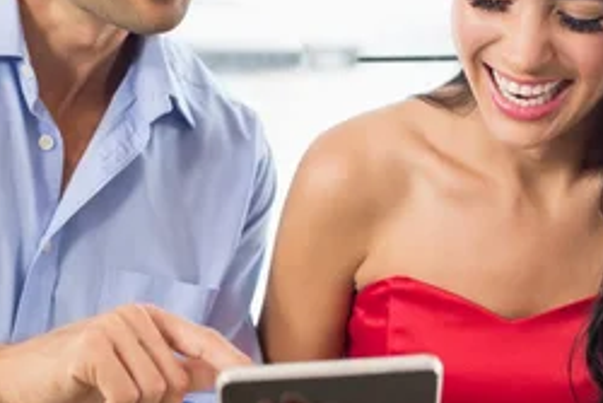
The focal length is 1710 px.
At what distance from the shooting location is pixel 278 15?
473 centimetres

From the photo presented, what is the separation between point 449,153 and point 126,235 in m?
0.42

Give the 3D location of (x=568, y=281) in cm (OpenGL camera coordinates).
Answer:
(29, -9, -188)

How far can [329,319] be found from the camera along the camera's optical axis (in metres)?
1.85

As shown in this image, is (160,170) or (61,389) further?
(160,170)

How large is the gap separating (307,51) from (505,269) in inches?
117

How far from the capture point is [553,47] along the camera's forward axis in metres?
1.66

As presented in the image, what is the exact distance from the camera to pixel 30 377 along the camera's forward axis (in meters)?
1.39

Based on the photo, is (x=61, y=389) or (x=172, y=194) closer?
(x=61, y=389)

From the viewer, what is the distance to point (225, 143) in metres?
1.78

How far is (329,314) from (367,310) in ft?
0.17

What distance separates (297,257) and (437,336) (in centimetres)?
18

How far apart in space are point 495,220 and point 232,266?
0.32m

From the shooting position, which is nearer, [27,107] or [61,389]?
[61,389]

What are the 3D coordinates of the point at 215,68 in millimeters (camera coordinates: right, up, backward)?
(-241, 373, -4795)

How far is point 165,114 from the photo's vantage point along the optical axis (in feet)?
5.70

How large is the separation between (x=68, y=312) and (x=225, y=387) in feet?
1.62

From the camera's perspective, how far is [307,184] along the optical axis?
1836 millimetres

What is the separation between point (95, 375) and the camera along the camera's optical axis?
1.34m

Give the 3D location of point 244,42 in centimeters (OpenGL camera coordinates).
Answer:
(-16, 44, -476)

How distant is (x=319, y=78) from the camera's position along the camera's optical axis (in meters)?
4.86
